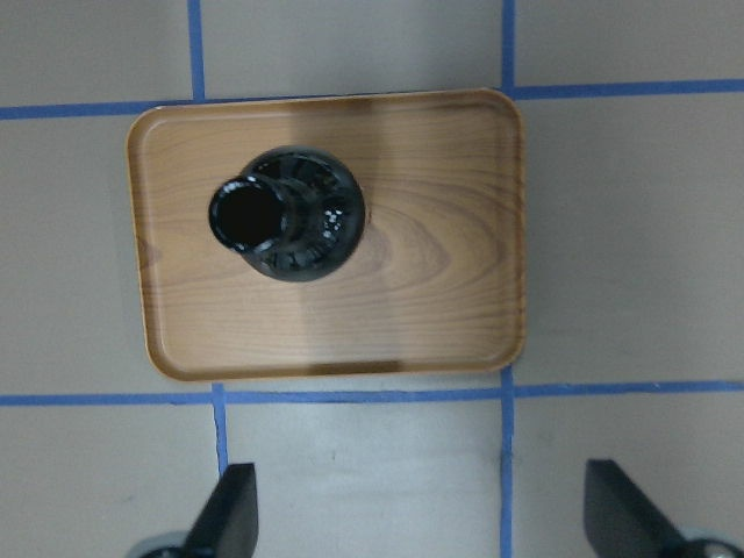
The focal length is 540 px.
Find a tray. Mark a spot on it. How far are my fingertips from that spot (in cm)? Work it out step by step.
Where the fingertips would meet: at (416, 474), depth: about 16.0 cm
Tray: at (427, 297), depth: about 43.6 cm
Ahead = object depth - fingertip depth = 43.6 - 16.0 = 27.6 cm
Right of the fingertips: about 2.9 cm
Down from the fingertips: about -4.3 cm
Distance = sqrt(ahead^2 + right^2 + down^2) = sqrt(27.6^2 + 2.9^2 + (-4.3)^2) = 28.1 cm
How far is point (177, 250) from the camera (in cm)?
43.5
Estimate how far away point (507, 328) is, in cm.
43.7
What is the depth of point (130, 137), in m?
0.42
